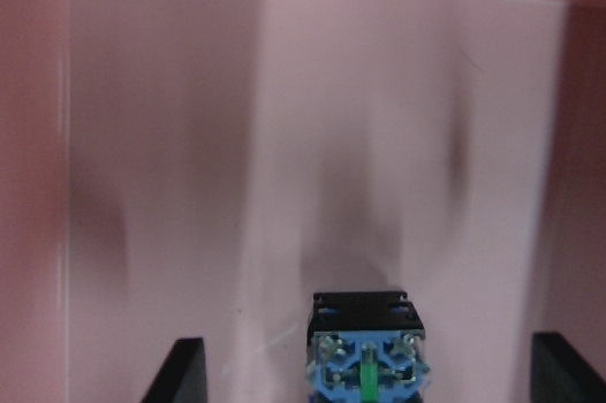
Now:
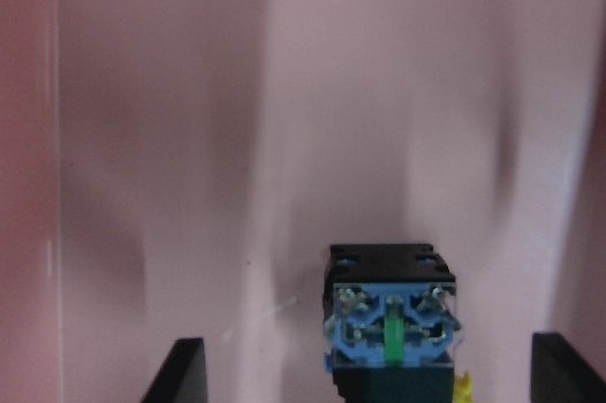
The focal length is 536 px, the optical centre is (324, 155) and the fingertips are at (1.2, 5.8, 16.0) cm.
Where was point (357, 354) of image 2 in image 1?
[336, 396]
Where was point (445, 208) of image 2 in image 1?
[416, 259]
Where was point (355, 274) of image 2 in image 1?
[333, 323]
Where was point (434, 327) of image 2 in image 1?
[406, 370]
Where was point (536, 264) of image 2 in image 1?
[502, 308]
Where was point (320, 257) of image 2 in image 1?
[305, 303]
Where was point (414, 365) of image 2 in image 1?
out of view
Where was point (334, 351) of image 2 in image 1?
[316, 393]
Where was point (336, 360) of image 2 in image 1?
[318, 402]
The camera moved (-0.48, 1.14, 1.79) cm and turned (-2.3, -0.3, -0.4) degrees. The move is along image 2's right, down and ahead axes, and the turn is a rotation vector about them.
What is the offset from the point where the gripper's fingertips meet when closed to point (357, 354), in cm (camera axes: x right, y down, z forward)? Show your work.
In image 1: (336, 396)
Lens distortion: small
Corrected for the turn = (336, 396) rotated by (2.3, 0.3, 0.4) degrees = (337, 371)
Shift in x = 337 − 357 = -20 px
Pixels from centre = 337 − 324 = 13 px
Depth = (focal length × move right − pixels from centre × move ahead) ÷ shift = (536 × (-0.48) − 13 × 1.79) ÷ (-20) = (-257.28 − 23.27) ÷ (-20) = -280.55 ÷ (-20) = 14.0 cm
Right of the camera = (x − centre x) × depth ÷ focal length = (357 − 324) × 14.0 ÷ 536 = 0.9 cm
Down from the camera = (y − centre y) × depth ÷ focal length = (354 − 155) × 14.0 ÷ 536 = 5.2 cm
Offset = (right, down, depth) − fingertips = (0.9, 5.2, 14.0) − (1.2, 5.8, 16.0) = (-0.3, -0.6, -2.0) cm
If I closed now, would that point be between the fingertips? yes
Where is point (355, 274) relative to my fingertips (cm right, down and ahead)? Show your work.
In image 1: (333, 323)
Lens distortion: small
Corrected for the turn = (333, 323) rotated by (2.3, 0.3, 0.4) degrees = (335, 300)
Shift in y = 300 − 274 = 26 px
Pixels from centre = 300 − 155 = 145 px
Depth = (focal length × move down − pixels from centre × move ahead) ÷ shift = (536 × 1.14 − 145 × 1.79) ÷ 26 = (611.04 − 259.55) ÷ 26 = 351.49 ÷ 26 = 13.5 cm
Right of the camera = (x − centre x) × depth ÷ focal length = (355 − 324) × 13.5 ÷ 536 = 0.8 cm
Down from the camera = (y − centre y) × depth ÷ focal length = (274 − 155) × 13.5 ÷ 536 = 3.0 cm
Offset = (right, down, depth) − fingertips = (0.8, 3.0, 13.5) − (1.2, 5.8, 16.0) = (-0.4, -2.8, -2.5) cm
If I closed now, would that point be between the fingertips? no
